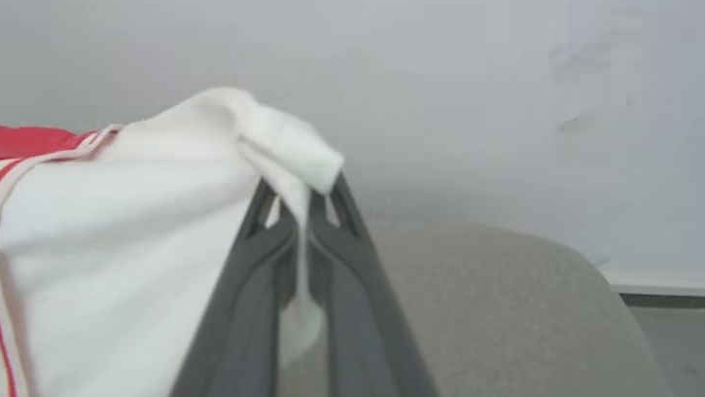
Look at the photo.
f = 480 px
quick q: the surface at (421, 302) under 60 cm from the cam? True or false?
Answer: true
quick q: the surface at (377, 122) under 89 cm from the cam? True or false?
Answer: true
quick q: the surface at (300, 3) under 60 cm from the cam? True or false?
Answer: true
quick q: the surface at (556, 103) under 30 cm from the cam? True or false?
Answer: false
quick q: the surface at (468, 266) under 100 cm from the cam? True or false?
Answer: true
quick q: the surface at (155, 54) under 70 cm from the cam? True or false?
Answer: true
